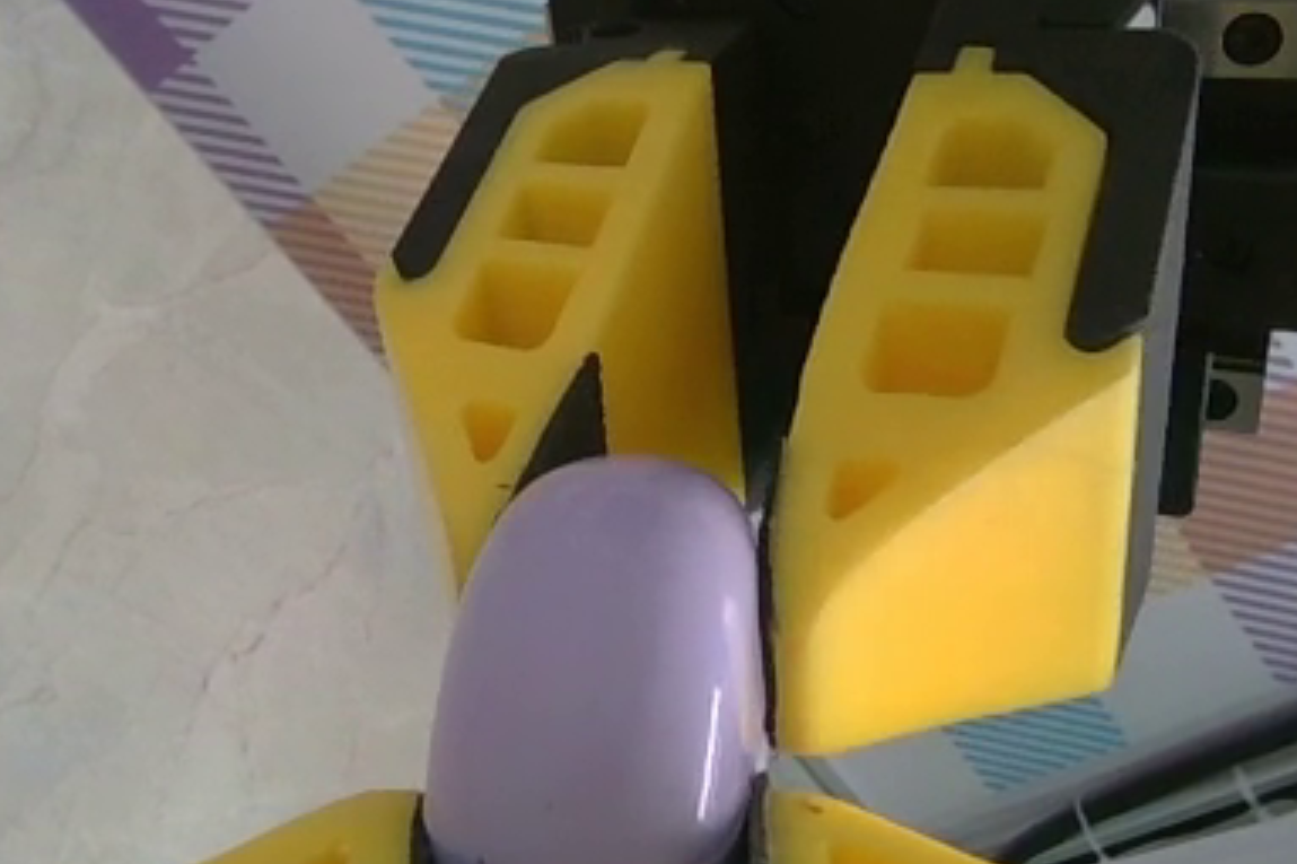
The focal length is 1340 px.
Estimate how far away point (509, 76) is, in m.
0.148
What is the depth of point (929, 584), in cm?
9.8
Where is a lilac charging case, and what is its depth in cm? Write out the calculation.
Position in the image: (597, 747)
Endpoints: (428, 796), (742, 826)
Apparent span = sqrt((742 - 428)**2 + (826 - 796)**2) = 315 px
Actual span ~ 1.8 cm
Distance from the camera = focal length * actual span / apparent span = 1340 * 1.8 / 315 = 7.7 cm
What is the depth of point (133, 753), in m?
0.414
